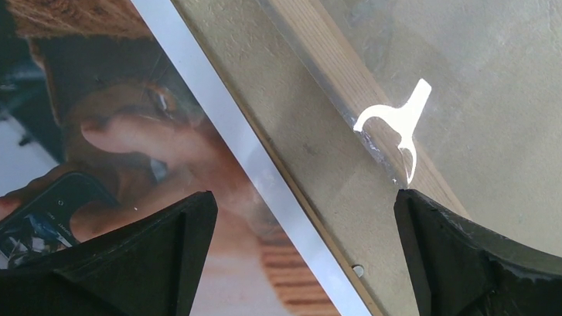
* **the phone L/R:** Left.
